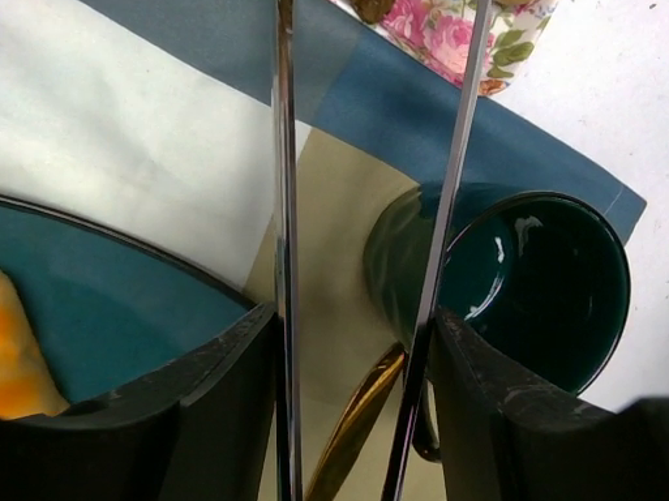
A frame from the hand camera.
Input: To line up with the gripper, should the teal plate at (115,307) travel right or left across the picture?
Output: right
Input: left or right: which way should the cup at (535,274) move to be centred horizontally in the shot?
Output: left
Input: Which lateral direction should the end effector move to line up with the striped croissant at (11,385)?
Output: left
Input: Would the fingertips end up beyond the teal plate at (115,307) if the gripper moved forward exactly 0.05 meters?
Output: yes
Input: Would the gripper fingertips overshoot the cup at (535,274) given a forward move of 0.04 meters?
Output: no
Input: With the striped croissant at (11,385) as the fixed target, is the cup at (535,274) moved down or up in the image?
Output: down
